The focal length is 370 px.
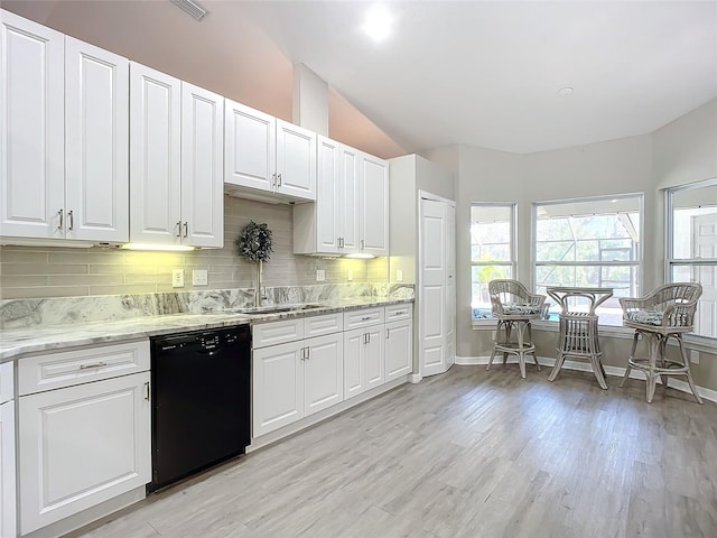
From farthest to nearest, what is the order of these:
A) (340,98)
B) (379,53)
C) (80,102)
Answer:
(340,98) → (379,53) → (80,102)

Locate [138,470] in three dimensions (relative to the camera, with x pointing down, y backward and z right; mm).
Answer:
(1043, -1941, -1142)

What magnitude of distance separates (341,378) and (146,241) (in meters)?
1.82

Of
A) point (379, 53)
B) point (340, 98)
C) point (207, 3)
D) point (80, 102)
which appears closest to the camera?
point (80, 102)

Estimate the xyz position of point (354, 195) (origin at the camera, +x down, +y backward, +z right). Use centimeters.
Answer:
(-73, -373, -4)

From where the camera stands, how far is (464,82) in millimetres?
3568

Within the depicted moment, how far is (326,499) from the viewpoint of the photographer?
2.03 metres

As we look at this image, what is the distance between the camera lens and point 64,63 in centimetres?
190

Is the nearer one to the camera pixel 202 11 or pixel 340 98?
pixel 202 11

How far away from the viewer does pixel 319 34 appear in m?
3.05

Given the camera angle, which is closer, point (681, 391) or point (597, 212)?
point (681, 391)

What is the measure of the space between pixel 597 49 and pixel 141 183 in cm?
348

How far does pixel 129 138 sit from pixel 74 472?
1.74 meters

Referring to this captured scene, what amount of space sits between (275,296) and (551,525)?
251 cm

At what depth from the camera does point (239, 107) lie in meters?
2.70

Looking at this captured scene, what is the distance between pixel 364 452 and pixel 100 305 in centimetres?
193

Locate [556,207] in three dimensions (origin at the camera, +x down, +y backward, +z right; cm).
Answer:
(-80, -489, 258)

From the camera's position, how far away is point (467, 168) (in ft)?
15.8

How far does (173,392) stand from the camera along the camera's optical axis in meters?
2.06

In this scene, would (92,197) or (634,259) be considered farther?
(634,259)

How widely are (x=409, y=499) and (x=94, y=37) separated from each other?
3.82m

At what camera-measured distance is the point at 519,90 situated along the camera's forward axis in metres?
3.62

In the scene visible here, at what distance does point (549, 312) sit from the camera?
4898 mm
